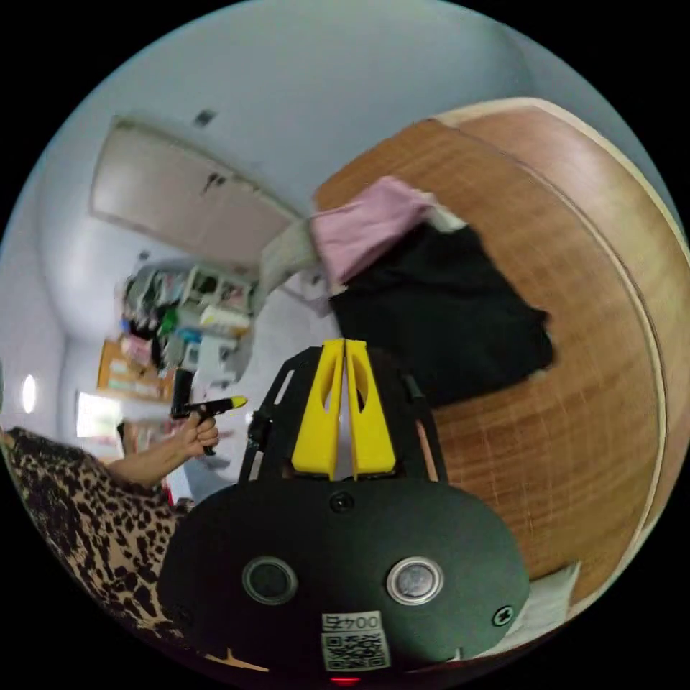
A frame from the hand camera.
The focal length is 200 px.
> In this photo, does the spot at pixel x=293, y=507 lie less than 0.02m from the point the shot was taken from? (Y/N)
N
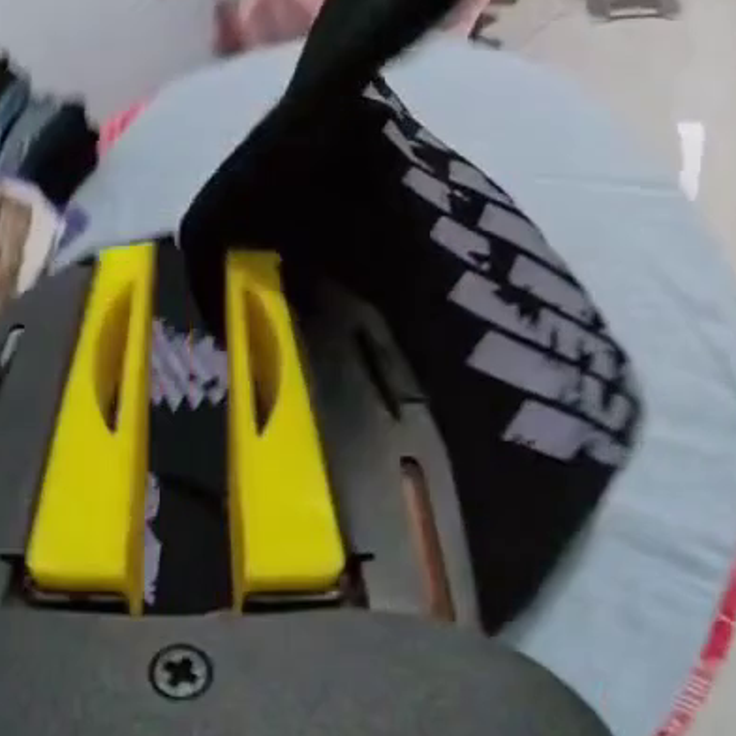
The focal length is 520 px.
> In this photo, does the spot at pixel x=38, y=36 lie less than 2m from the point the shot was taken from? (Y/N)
Y
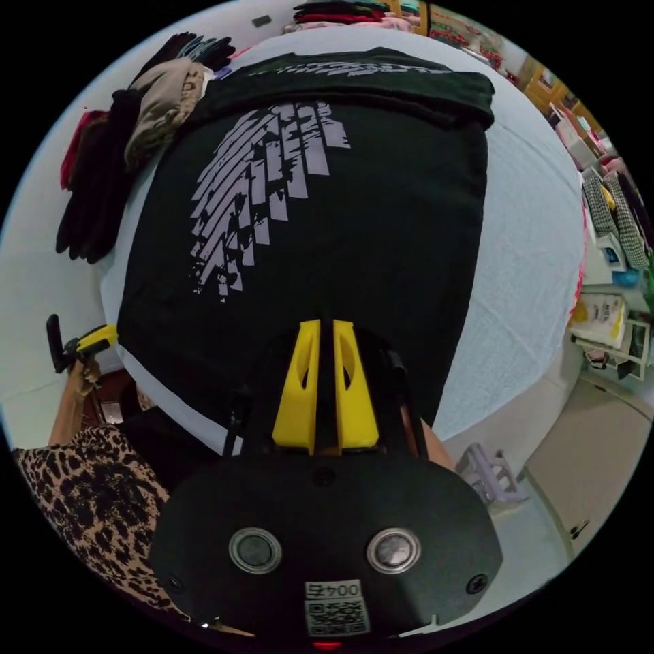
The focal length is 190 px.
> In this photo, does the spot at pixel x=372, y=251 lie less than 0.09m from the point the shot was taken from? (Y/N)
N
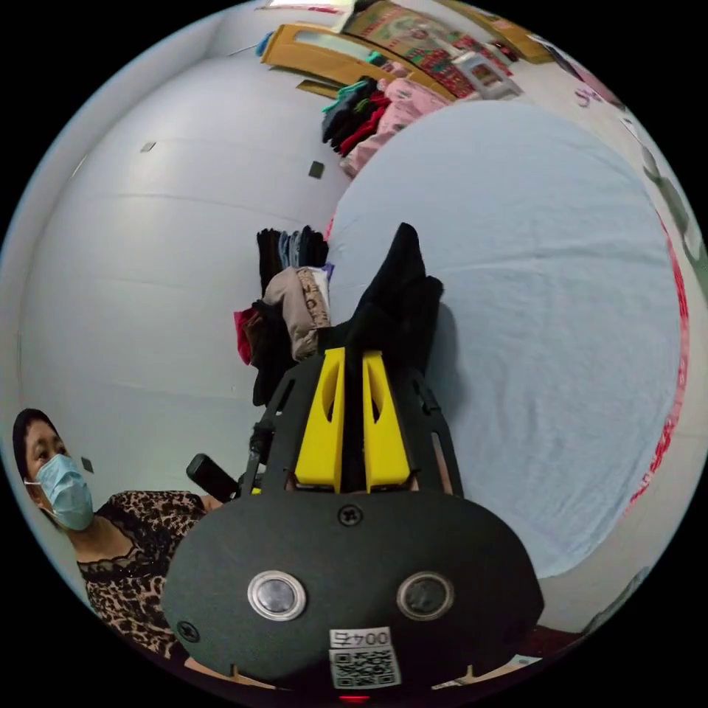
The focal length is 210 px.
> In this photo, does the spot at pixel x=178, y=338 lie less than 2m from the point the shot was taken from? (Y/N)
Y
